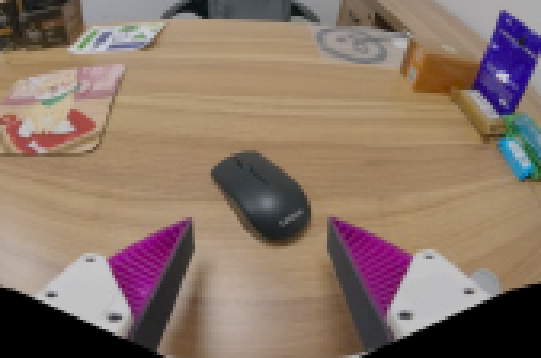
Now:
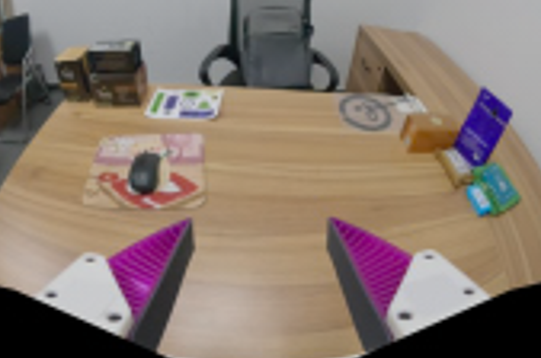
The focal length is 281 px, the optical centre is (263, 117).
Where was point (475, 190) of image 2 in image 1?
[510, 144]
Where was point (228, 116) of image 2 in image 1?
[165, 46]
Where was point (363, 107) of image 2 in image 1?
[348, 38]
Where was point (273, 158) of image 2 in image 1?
[213, 88]
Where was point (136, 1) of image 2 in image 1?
out of view
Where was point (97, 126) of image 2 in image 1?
[20, 69]
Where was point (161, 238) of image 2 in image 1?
on the gripper
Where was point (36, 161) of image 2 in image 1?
out of view
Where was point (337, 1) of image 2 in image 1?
out of view
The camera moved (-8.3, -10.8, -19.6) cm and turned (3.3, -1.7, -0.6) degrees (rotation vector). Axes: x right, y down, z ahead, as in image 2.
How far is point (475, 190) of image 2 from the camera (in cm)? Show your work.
Same point in image 1: (510, 144)
Lens distortion: too large to triangulate
Depth by eye ≈ 50.5 cm
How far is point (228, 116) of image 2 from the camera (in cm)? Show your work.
Same point in image 1: (165, 46)
Lens distortion: too large to triangulate
Depth by eye ≈ 71.2 cm
